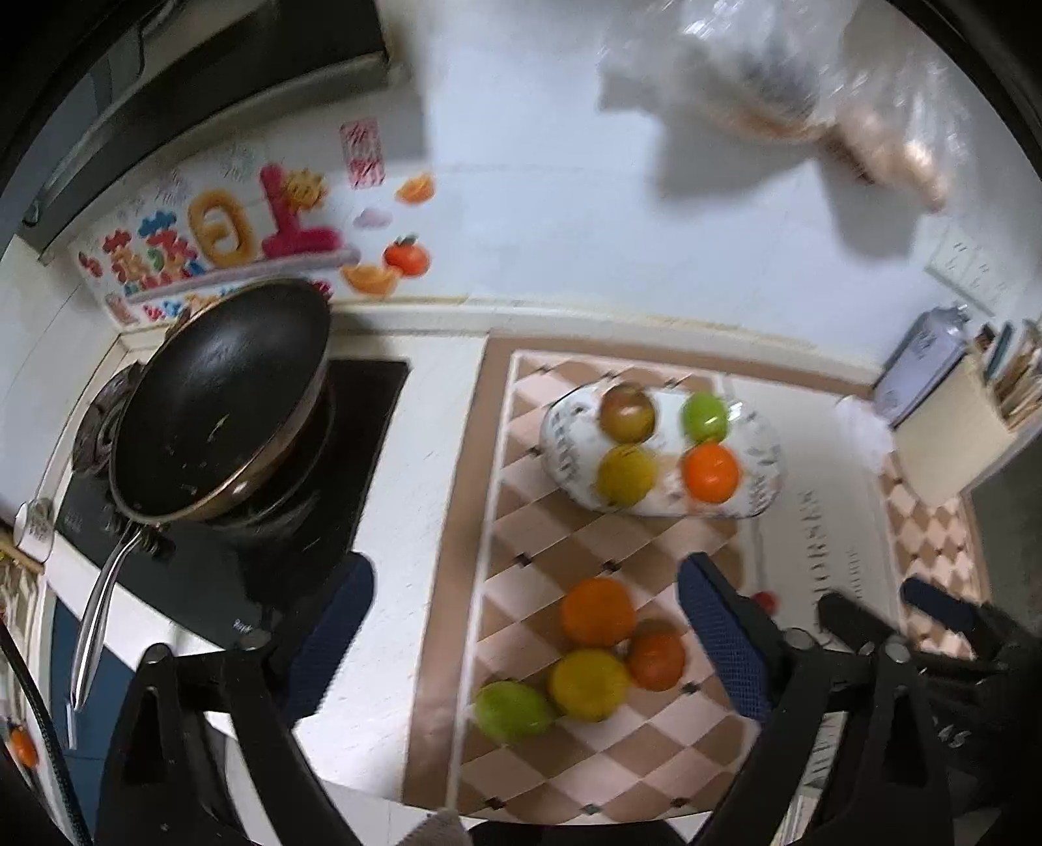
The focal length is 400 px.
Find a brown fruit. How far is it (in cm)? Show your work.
Position in the image: (626, 411)
Edge pixels: (599, 413), (656, 413)
Size in pixels = 656 - 599 = 57 px
True size ≈ 5.8 cm
Depth = focal length × true size / size in pixels = 400 × 5.8 / 57 = 40.7 cm
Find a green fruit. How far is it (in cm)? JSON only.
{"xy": [514, 711], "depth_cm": 25.6}
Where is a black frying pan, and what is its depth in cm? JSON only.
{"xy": [222, 404], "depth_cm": 38.8}
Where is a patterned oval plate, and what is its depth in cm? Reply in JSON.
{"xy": [559, 448], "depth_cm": 41.5}
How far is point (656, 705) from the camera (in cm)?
28.7
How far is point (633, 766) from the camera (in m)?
0.256
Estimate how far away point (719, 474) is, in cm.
35.4
